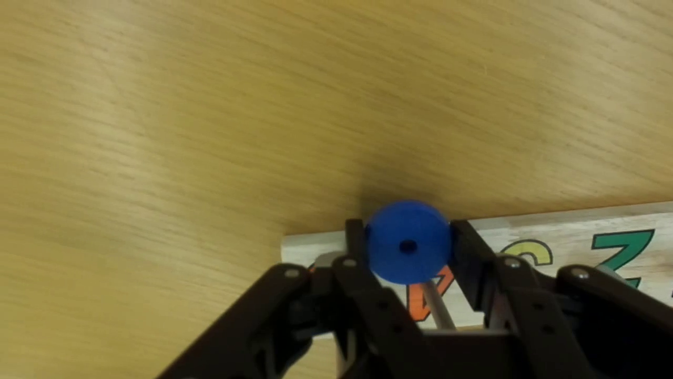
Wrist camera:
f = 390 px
Prompt: Taking depth into account, what's the distance between point x=417, y=247 and point x=285, y=195? Measure in meters.
Response: Around 0.06 metres

Prompt: If I'm looking through this camera, how far away is the round blue block near x=409, y=229? Measure in meters.
Response: Around 0.16 metres

Prompt: Determine whether the slim peg near x=438, y=308 is located at a distance greater than 0.09 metres from the camera.
Response: Yes

Prompt: Determine whether point x=141, y=102 is positioned farther from the camera than point x=658, y=260.
Response: No

